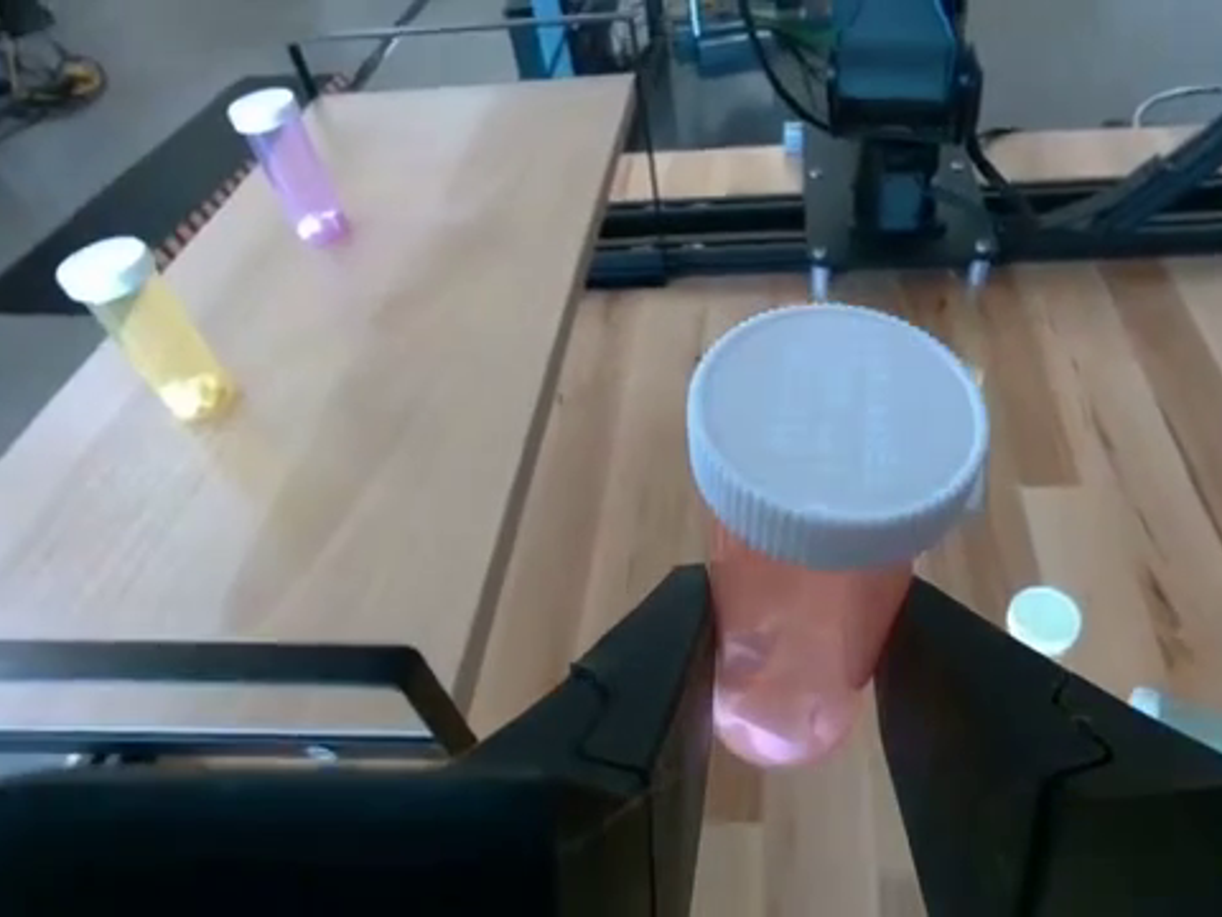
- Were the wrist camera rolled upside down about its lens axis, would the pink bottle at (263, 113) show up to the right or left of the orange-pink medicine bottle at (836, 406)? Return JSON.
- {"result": "right"}
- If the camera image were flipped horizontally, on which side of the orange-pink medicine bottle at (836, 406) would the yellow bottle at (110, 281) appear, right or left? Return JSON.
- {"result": "right"}
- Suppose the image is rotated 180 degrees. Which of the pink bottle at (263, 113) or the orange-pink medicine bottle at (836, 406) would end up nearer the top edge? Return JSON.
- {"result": "the orange-pink medicine bottle"}
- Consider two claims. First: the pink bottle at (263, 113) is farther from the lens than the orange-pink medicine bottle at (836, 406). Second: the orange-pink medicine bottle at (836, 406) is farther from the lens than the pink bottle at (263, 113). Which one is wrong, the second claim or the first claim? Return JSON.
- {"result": "the second claim"}
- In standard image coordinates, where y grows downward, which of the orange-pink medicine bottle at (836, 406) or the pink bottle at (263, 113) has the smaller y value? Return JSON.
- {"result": "the pink bottle"}
